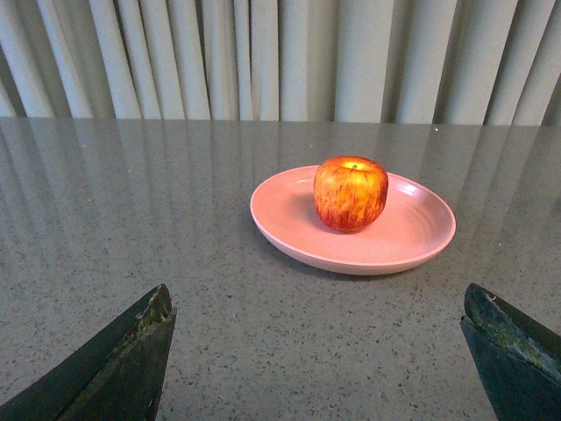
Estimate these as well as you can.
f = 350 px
### What's the camera depth reading for the apple @ 351,194? Roughly is fine.
30 cm.

### What's the camera depth reading for the plate @ 412,238? Roughly is fine.
33 cm.

### What's the camera depth reading for the surface at 187,201? Roughly is fine.
40 cm.

